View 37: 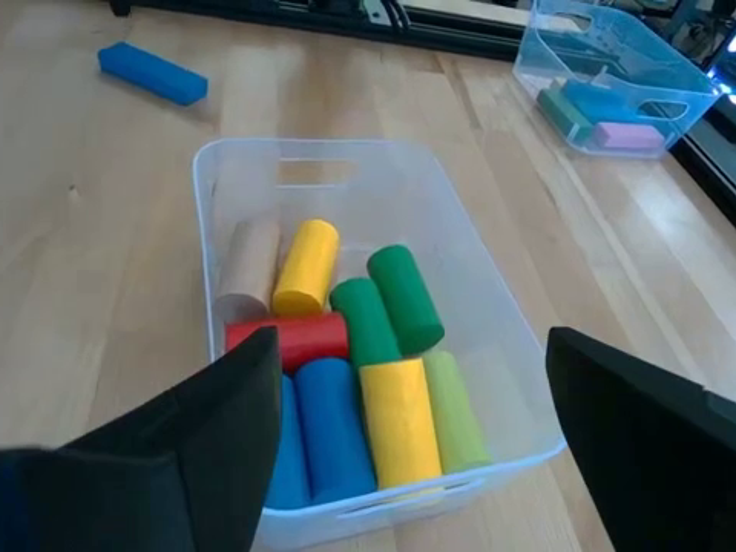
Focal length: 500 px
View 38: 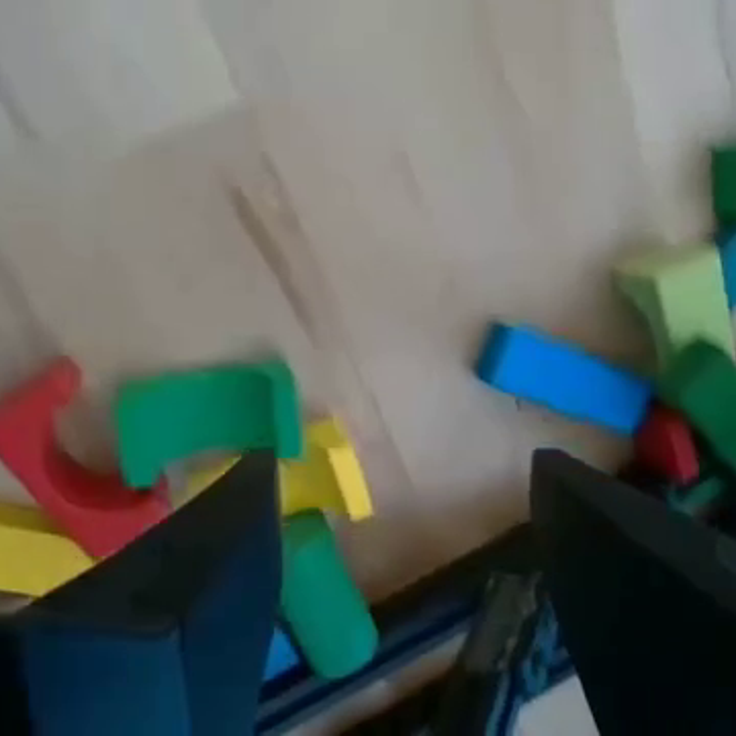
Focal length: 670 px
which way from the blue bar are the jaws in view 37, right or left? right
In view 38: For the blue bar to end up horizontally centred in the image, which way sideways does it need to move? left
